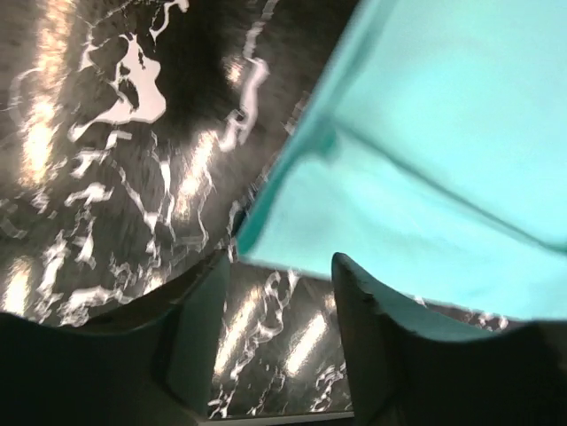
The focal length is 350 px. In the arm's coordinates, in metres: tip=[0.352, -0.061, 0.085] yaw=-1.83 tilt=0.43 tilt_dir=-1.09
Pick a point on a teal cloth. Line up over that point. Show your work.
Teal cloth: pixel (420, 168)
Going straight down, the gripper lands at: (240, 180)
Gap right in the image ~ 0.132 m
Gap up in the image ~ -0.009 m (measured in the arm's xy plane; from this camera angle, the point appears above the landing spot)
Image right, in the arm's axes = (cos(yaw), sin(yaw)) = (cos(-1.83), sin(-1.83)) = (-0.256, -0.967)
Image up, in the arm's axes = (-sin(yaw), cos(yaw)) = (0.967, -0.256)
Move = gap right * image right + gap up * image up = 0.132 * (-0.256, -0.967) + (-0.009) * (0.967, -0.256) = (-0.042, -0.125) m
Target = tip + move = (0.352, -0.061) + (-0.042, -0.125) = (0.310, -0.186) m
Distance to move = sqrt((-0.042)**2 + (-0.125)**2) = 0.132 m
Already lined up (within 0.02 m)? 0.132 >= 0.02, so no
